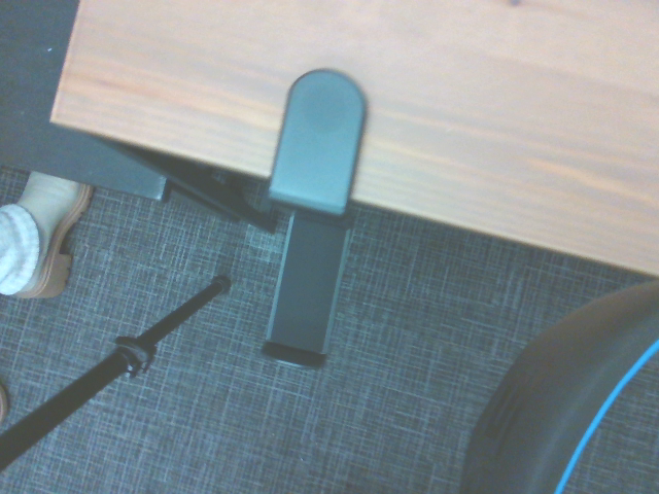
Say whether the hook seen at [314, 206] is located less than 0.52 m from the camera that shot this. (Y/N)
Y.
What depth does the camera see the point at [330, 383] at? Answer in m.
1.035
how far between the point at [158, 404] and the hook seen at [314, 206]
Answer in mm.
858
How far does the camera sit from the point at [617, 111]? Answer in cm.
29.8
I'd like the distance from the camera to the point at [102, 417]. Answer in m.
1.053
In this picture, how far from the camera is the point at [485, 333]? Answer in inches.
40.6
